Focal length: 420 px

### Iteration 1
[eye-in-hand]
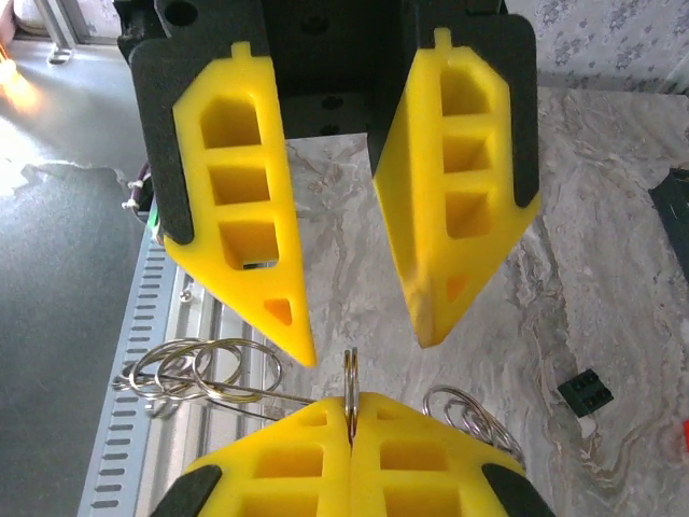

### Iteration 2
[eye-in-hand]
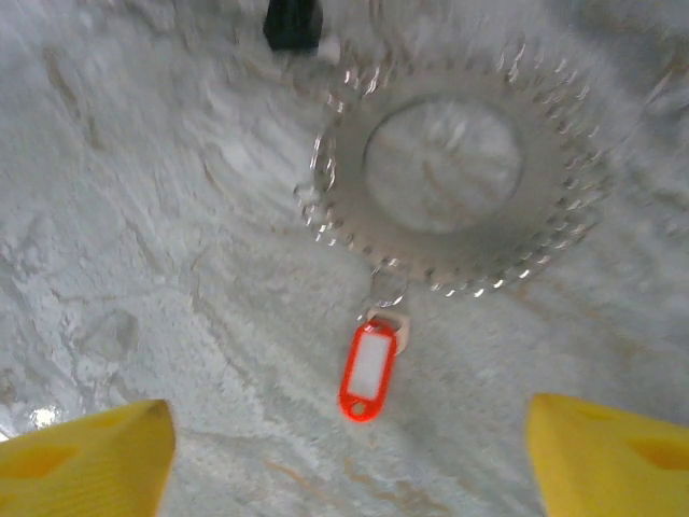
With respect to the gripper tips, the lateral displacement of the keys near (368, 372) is 0.010 m right.
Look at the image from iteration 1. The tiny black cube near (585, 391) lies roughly 0.369 m from the fingertips.
